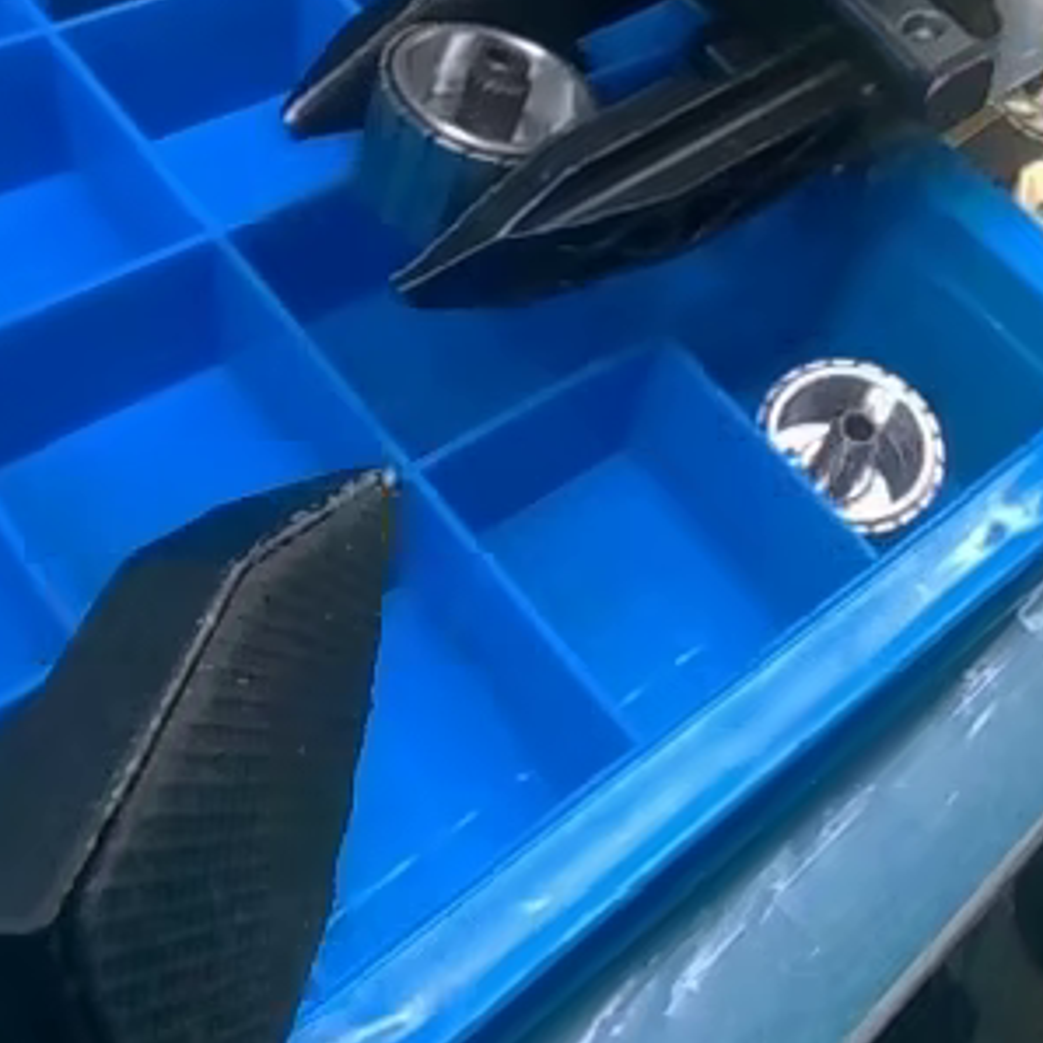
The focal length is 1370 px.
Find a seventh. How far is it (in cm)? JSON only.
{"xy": [446, 92], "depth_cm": 20.6}
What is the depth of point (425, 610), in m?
0.22
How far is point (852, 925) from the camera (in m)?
0.22
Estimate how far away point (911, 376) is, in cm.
26.5
